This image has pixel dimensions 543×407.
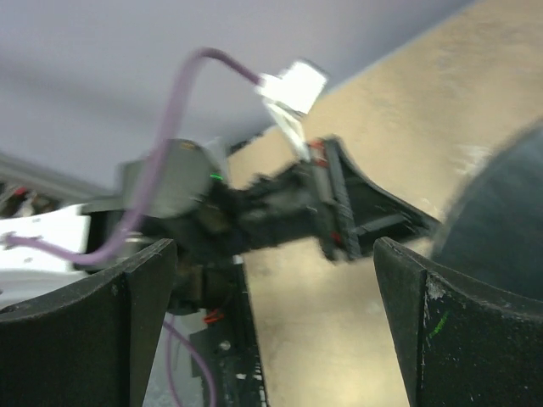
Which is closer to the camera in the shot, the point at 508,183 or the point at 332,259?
the point at 508,183

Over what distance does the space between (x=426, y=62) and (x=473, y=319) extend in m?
0.490

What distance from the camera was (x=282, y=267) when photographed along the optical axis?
50.2 cm

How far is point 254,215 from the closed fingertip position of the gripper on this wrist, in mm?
116

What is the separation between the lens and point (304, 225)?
0.267 metres

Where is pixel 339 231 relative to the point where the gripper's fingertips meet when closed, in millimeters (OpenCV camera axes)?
(49, 3, 107)

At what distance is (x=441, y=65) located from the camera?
0.456 meters

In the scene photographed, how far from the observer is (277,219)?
26.3 centimetres

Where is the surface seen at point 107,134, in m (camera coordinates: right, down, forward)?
(-0.296, -0.128, 0.576)

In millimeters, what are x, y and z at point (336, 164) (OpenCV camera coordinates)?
(45, -33, 253)

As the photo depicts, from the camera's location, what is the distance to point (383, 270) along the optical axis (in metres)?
0.137

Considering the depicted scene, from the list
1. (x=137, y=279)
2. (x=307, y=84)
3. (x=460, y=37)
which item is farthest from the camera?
(x=460, y=37)

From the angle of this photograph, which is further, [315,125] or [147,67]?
[315,125]

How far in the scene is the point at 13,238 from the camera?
26.2 cm

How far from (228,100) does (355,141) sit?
227 millimetres

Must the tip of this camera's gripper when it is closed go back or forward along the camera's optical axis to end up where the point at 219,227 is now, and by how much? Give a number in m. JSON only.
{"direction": "forward", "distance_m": 0.087}

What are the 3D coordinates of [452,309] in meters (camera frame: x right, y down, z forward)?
(0.044, 0.025, 0.083)

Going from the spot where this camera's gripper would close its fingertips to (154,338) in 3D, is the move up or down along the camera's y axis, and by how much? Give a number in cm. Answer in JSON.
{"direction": "down", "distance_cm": 3.3}

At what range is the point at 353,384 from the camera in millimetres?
398

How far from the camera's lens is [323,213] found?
0.250 metres

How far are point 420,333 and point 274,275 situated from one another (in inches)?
16.20

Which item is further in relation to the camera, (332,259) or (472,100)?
(472,100)

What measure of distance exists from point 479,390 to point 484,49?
1.607 ft

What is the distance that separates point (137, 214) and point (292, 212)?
4.49 inches

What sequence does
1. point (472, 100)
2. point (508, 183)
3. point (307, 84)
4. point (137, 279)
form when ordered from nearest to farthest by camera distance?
point (137, 279) → point (508, 183) → point (307, 84) → point (472, 100)

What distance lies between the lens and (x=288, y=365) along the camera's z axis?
0.450 meters

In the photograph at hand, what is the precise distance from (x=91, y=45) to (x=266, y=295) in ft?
1.382
